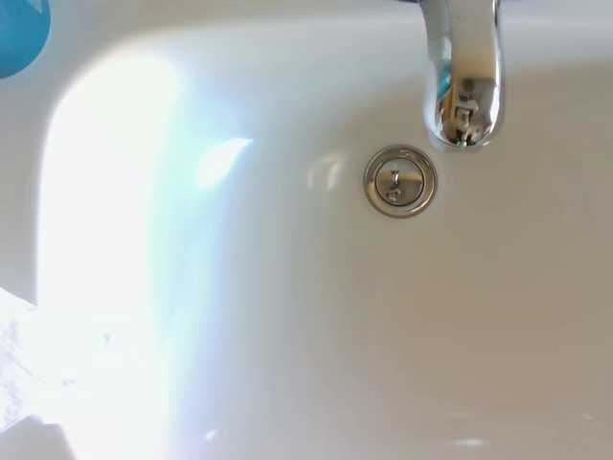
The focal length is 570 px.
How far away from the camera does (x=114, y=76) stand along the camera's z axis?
0.303 m

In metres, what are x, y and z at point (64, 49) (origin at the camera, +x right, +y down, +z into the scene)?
(-0.128, -0.095, 0.298)

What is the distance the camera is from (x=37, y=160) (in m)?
0.296

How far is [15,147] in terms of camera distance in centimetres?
29.5

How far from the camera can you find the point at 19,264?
0.954 feet

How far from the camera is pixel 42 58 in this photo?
0.975ft

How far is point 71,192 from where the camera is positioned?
0.998ft

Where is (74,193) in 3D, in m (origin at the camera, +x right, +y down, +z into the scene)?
(-0.127, -0.021, 0.306)

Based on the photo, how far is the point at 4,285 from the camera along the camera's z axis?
290 mm

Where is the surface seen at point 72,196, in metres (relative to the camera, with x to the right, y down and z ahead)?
(-0.128, -0.019, 0.305)

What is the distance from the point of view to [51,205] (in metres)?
0.297

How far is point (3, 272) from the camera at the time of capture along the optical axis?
0.952 ft
